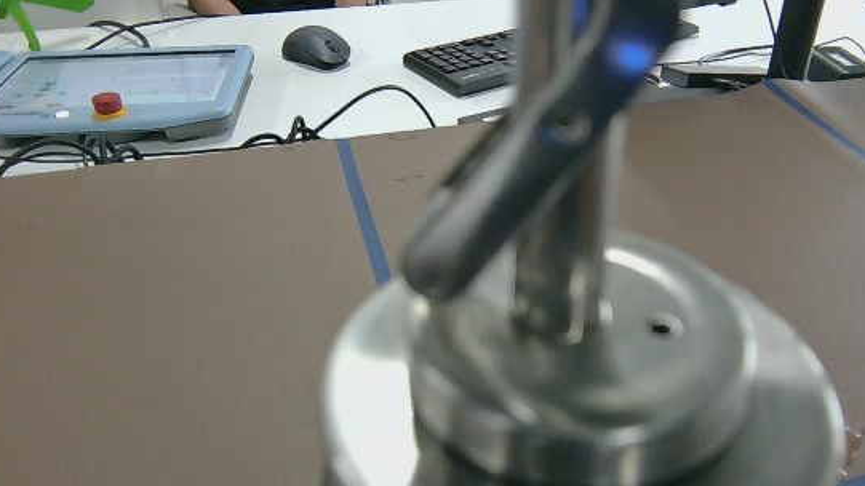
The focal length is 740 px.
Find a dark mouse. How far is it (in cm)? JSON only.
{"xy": [317, 47], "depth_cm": 100.8}
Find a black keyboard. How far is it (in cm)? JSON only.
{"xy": [474, 66], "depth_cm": 96.4}
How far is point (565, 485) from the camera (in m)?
0.124
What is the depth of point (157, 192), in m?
0.526
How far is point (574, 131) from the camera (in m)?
0.114
